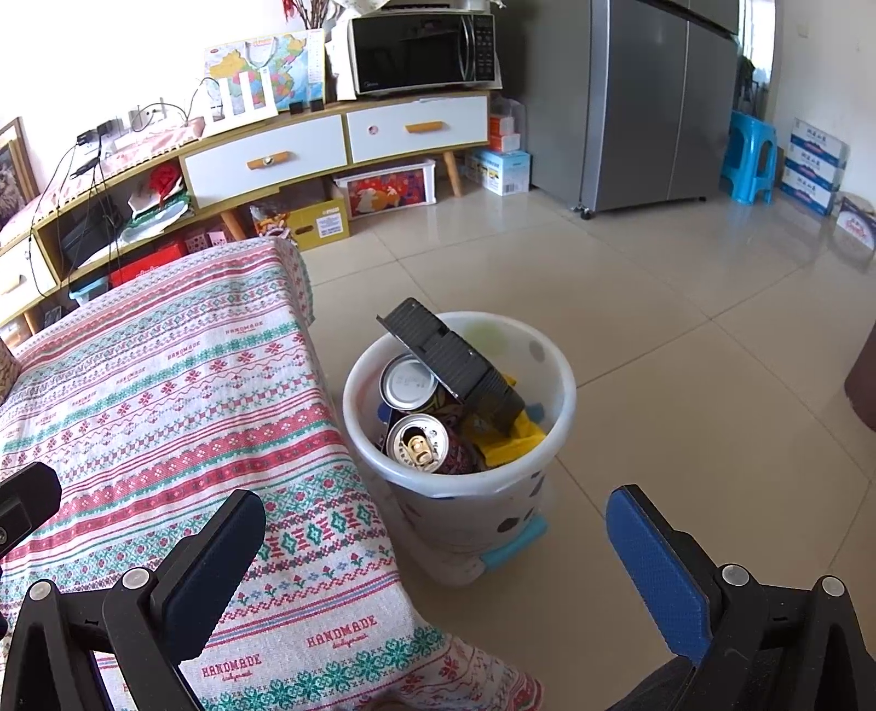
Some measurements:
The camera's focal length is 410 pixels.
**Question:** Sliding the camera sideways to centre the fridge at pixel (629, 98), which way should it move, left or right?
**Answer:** right

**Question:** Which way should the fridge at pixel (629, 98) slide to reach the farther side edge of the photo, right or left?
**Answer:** left

